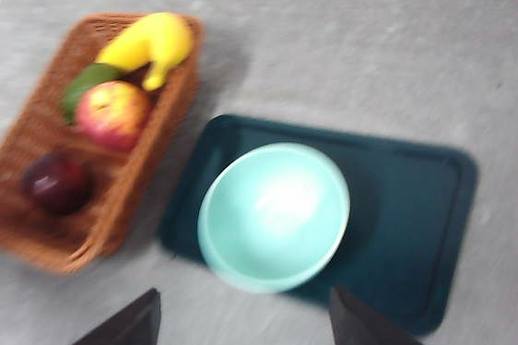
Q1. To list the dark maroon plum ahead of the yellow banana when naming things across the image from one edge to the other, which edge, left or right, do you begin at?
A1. Left

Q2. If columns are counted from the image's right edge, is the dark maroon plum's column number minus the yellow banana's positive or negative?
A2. Positive

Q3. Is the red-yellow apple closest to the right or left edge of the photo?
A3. Left

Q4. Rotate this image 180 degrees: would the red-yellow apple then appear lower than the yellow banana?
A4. No

